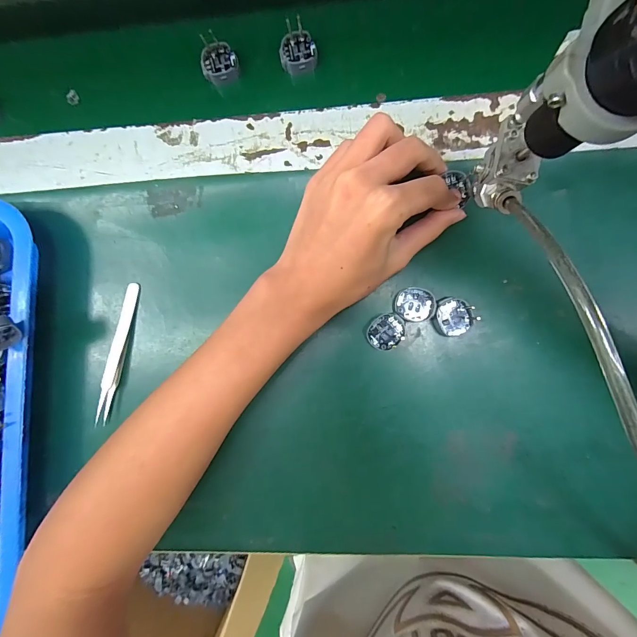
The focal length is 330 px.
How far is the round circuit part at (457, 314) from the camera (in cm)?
24.3
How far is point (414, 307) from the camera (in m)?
0.242
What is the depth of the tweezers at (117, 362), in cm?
26.5
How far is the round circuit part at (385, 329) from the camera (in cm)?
24.7
